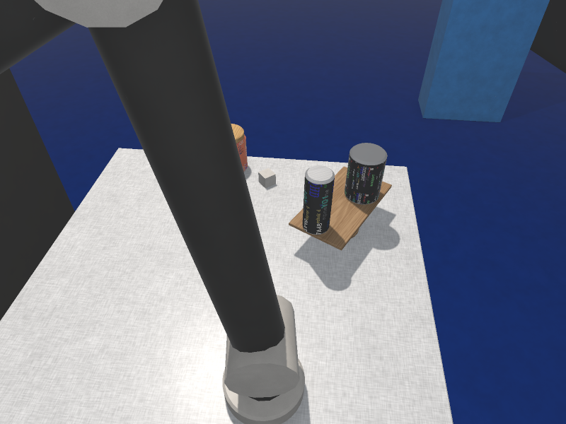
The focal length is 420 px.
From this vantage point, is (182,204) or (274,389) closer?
(182,204)

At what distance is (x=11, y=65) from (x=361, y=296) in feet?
2.190

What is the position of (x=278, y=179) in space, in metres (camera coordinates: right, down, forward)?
(-0.012, -0.083, 1.065)

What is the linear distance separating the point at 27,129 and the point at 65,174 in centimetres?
108.6

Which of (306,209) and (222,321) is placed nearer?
(222,321)

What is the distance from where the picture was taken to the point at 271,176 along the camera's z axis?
3.363 ft

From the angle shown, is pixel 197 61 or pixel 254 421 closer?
pixel 197 61

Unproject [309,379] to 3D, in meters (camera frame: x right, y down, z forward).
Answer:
(0.043, 0.272, 0.684)

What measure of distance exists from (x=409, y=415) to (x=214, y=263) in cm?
43.8

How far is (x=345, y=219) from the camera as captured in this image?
853mm

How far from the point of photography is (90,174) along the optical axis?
6.979ft

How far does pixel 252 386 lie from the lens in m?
0.556

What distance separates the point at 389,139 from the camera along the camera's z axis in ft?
7.778

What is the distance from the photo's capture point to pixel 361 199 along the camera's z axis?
0.872m

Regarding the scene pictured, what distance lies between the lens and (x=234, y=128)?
1.032 m

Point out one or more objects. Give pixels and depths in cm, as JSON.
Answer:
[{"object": "can", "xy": [365, 173], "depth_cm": 82.6}, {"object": "block", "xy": [267, 177], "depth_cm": 101.9}]

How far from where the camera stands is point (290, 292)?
0.809 meters

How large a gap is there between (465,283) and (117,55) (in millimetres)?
1638
